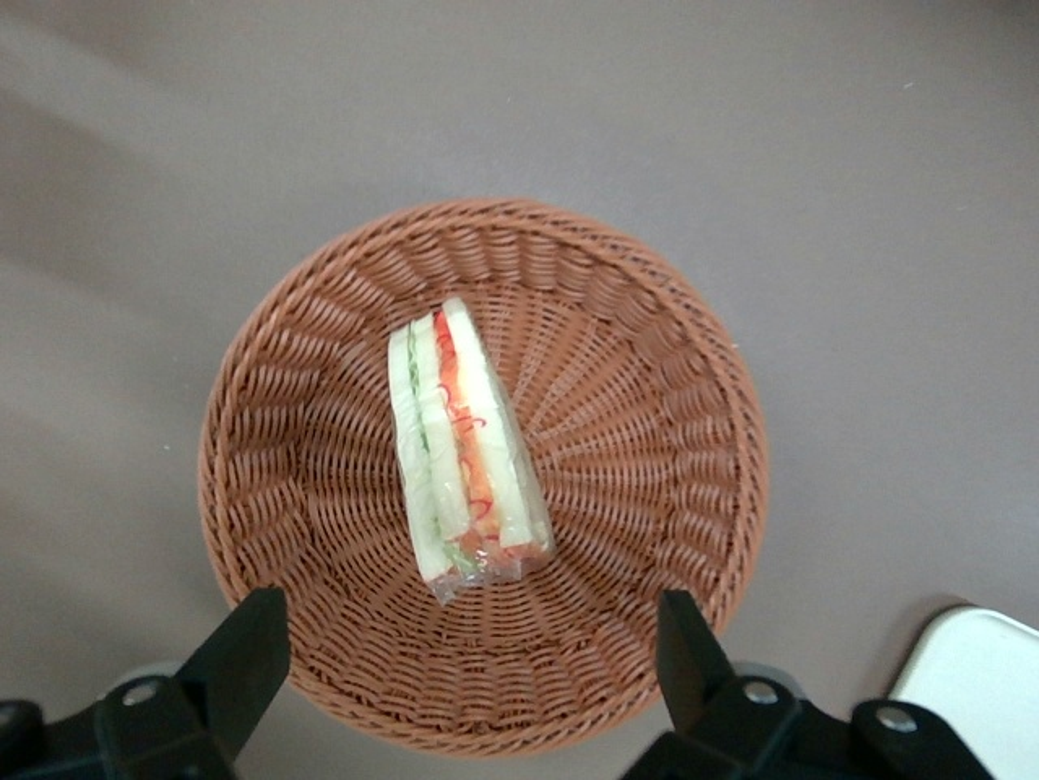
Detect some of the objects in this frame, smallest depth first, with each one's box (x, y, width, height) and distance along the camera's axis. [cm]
wrapped sandwich: [388, 299, 166, 305]; 25.3 cm
brown wicker basket: [200, 200, 568, 556]; 36.4 cm
white plastic object: [890, 606, 149, 174]; 39.5 cm

